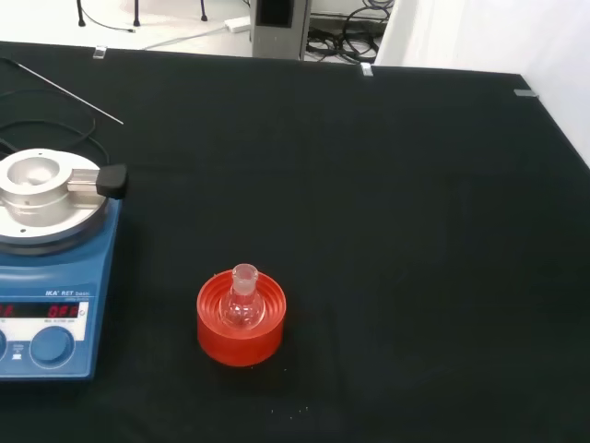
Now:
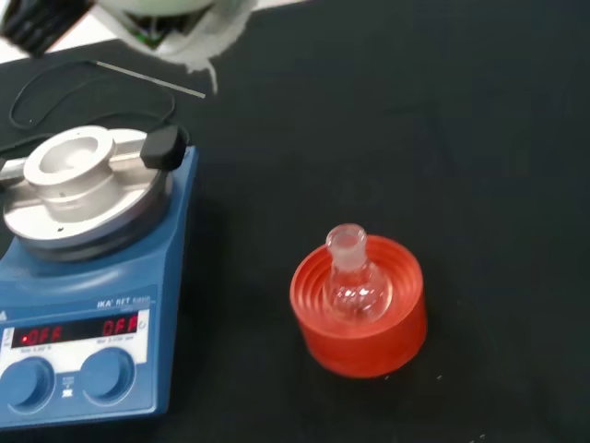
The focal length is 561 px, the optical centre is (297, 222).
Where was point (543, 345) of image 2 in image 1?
[351, 356]
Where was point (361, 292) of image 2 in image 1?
[245, 308]
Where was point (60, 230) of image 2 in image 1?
[22, 231]
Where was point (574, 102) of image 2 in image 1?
[397, 195]
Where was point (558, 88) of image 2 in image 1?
[389, 181]
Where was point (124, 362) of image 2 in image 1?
[67, 338]
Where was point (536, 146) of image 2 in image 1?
[368, 221]
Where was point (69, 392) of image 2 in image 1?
[18, 356]
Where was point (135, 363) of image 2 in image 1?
[75, 340]
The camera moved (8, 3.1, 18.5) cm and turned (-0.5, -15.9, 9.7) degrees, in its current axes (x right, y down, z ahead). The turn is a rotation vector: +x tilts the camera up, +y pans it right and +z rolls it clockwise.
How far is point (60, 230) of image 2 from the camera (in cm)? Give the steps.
Match in image 1: (22, 231)
Lens distortion: small
Without the rotation = (22, 231) rotated by (0.5, 15.9, -9.7) degrees = (200, 255)
Disparity in x = 200 - 60 = 140 px
Pixels from centre = 200 - 297 = -97 px
Depth = (focal length × move right - pixels from centre × move ahead) / disparity = (561 × 8 - (-97) × 18.5) / 140 = (4488 - (-1794.5)) / 140 = 6282.5 / 140 = 44.9 cm
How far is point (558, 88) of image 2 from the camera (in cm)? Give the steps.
Match in image 1: (389, 181)
Lens distortion: small
Without the rotation = (389, 181) rotated by (0.5, 15.9, -9.7) degrees = (551, 142)
Disparity in y = 142 - 88 = 54 px
Pixels from centre = 142 - 222 = -80 px
Depth = (focal length × move down - pixels from centre × move ahead) / disparity = (561 × 3.1 - (-80) × 18.5) / 54 = (1739.1 - (-1480)) / 54 = 3219.1 / 54 = 59.6 cm
